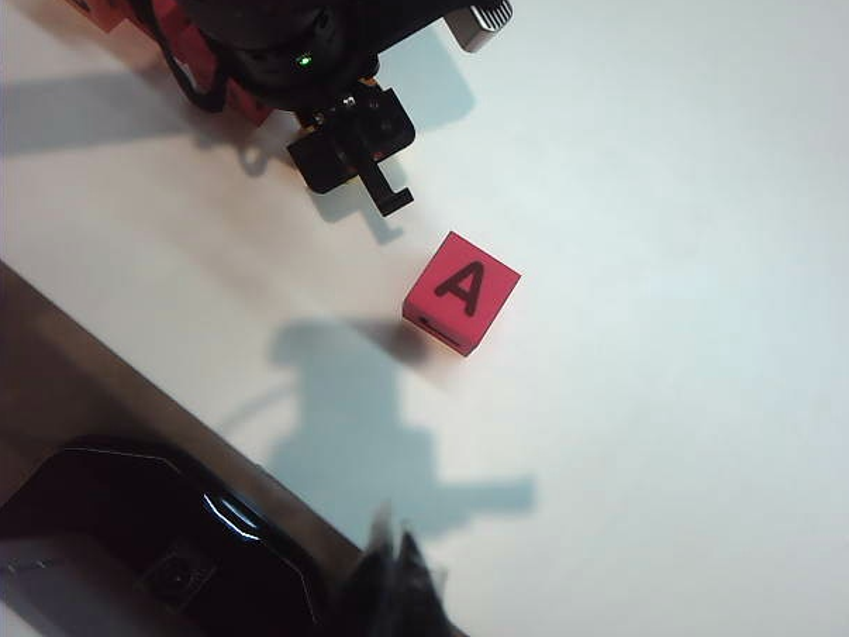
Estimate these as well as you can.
**Ignoring left-right and up-down, how far ahead of the fingers along the tool axis is the block seen at (465,285)?**
26.0 cm.

**Work out how far left or right the block seen at (465,285) is from the claw.**
Right by 0.9 cm.

